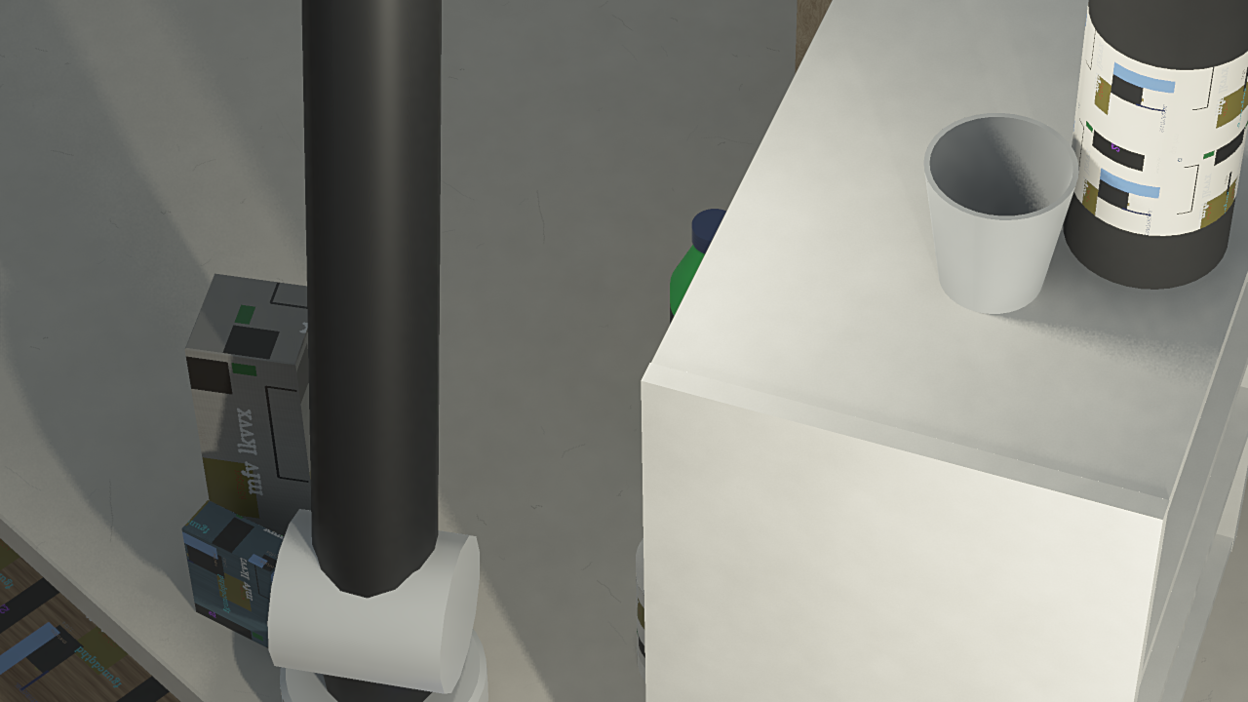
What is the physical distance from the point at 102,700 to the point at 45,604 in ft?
0.465

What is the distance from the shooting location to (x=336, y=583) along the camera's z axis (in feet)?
6.598

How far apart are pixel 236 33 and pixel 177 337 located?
32.1cm

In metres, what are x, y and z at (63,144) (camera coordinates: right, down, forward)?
(-0.417, -0.153, 2.488)

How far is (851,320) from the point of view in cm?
174.4

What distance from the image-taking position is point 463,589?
2.048 m

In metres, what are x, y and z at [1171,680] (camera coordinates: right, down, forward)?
(0.347, 0.208, 2.119)

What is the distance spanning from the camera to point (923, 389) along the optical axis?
1710mm

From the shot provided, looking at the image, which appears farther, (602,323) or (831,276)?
(602,323)

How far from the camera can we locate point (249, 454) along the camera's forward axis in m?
2.124

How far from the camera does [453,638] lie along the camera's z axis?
204.0cm

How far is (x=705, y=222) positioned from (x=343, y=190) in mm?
376

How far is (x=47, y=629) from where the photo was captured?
336.3cm

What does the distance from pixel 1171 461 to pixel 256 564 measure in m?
0.665

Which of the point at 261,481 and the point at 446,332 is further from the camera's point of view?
the point at 446,332

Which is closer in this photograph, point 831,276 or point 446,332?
point 831,276

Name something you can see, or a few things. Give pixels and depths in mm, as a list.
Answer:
- box [253,398]: 2083 mm

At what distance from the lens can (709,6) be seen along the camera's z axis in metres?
2.584
